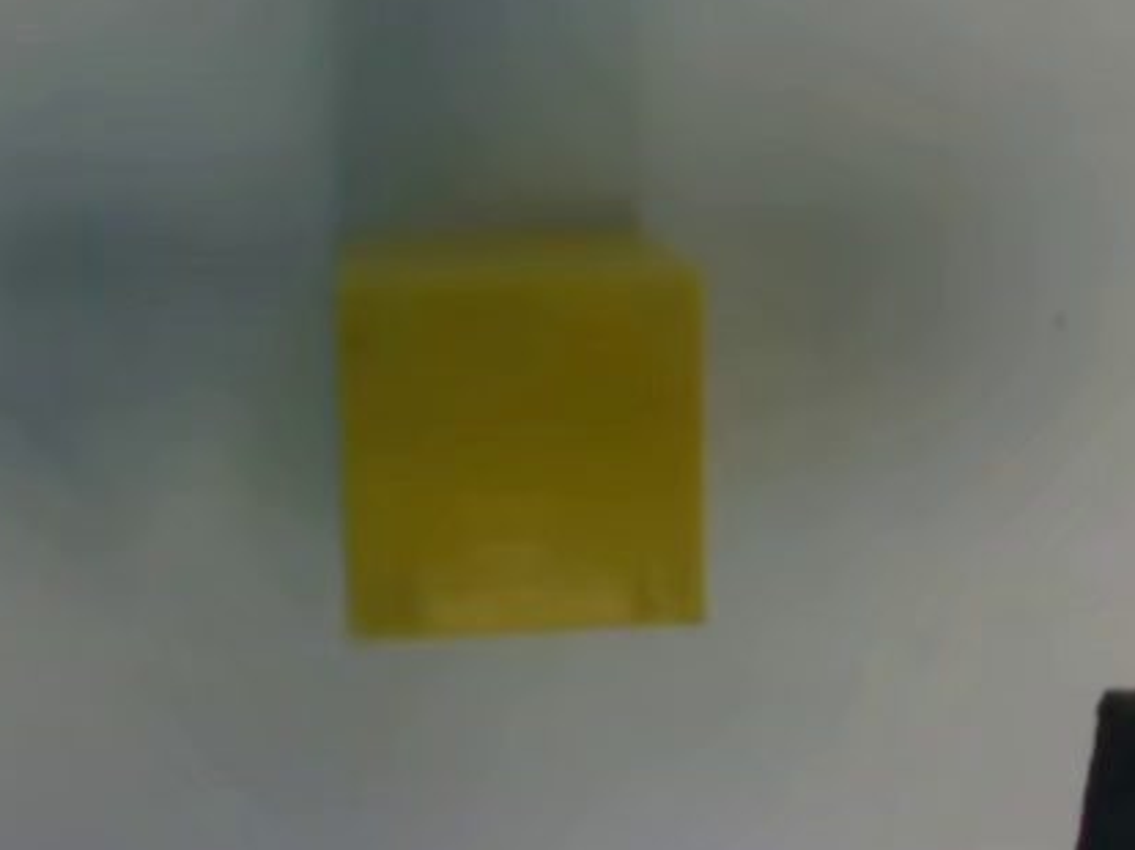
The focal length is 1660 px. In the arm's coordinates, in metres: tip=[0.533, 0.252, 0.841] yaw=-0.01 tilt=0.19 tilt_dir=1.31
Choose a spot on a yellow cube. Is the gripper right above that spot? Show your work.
Yellow cube: at (519, 374)
Spot straight below the gripper: (473, 511)
Gap right in the picture ≈ 0.005 m
Gap up in the picture ≈ 0.015 m
Picture right, in the arm's axes = (cos(yaw), sin(yaw)) = (cos(-0.01), sin(-0.01)) = (1.000, -0.010)
Picture up, in the arm's axes = (-sin(yaw), cos(yaw)) = (0.010, 1.000)
Move = gap right × picture right + gap up × picture up = 0.005 × (1.000, -0.010) + 0.015 × (0.010, 1.000) = (0.005, 0.015) m
Target = tip + move = (0.533, 0.252) + (0.005, 0.015) = (0.538, 0.267) m
Length of the move = √(0.005² + 0.015²) = 0.016 m
Lined up (within 0.02 m)? 0.016 < 0.02, so yes
